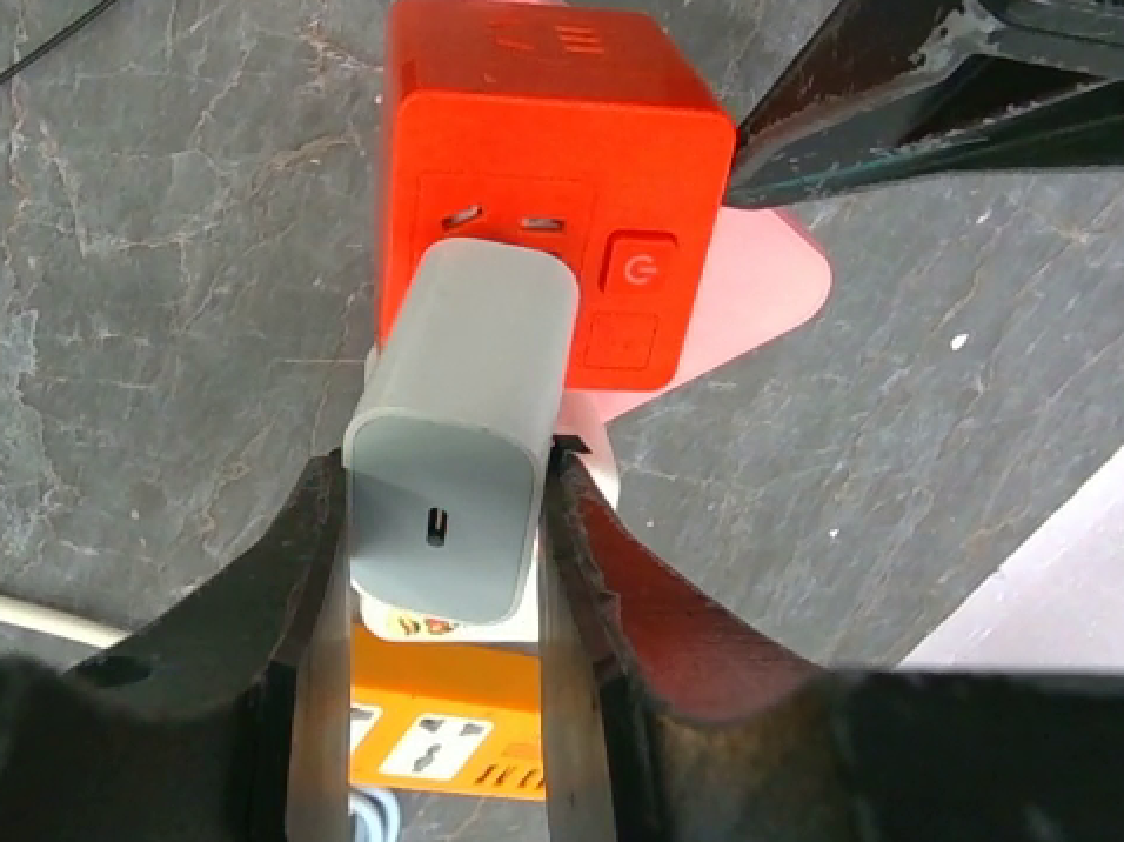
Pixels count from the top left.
[INFO] width across the white plug at pixel column 457, row 412 (mm): 25
[INFO] distance the white plug at pixel column 457, row 412 to the red cube socket at pixel column 560, row 137 (mm): 62
[INFO] distance from camera to the white plug at pixel column 457, row 412 (mm): 131
[INFO] distance from camera to the red cube socket at pixel column 560, row 137 (mm): 171
